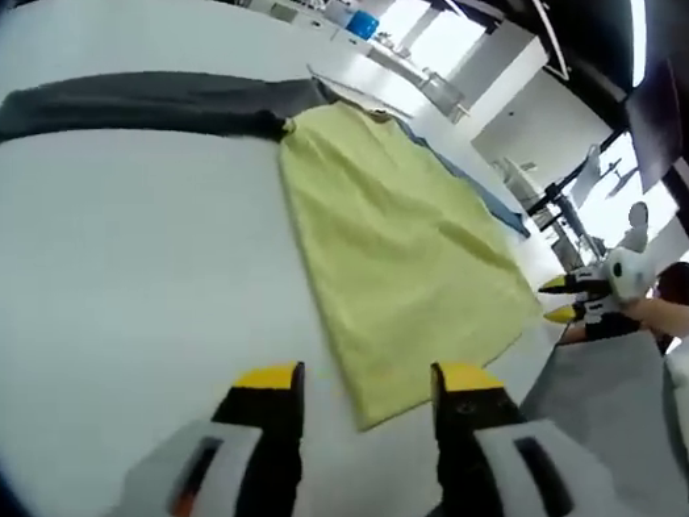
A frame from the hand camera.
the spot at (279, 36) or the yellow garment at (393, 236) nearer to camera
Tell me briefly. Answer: The yellow garment at (393, 236), it seems.
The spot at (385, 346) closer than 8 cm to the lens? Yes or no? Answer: no
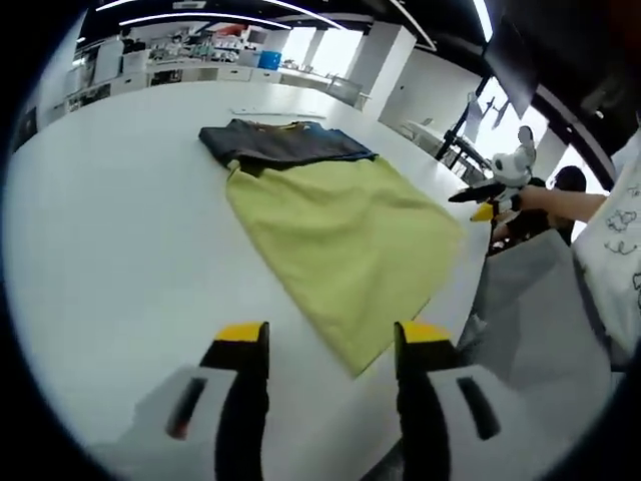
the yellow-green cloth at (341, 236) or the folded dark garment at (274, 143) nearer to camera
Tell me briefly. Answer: The yellow-green cloth, it seems.
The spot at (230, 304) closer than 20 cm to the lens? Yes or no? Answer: yes
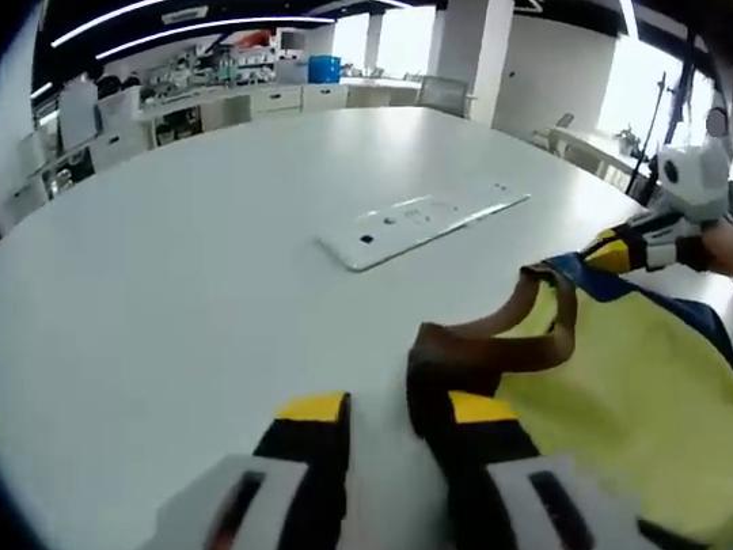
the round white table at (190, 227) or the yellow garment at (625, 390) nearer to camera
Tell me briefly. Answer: The yellow garment, it seems.
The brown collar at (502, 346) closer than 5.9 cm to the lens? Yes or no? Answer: no
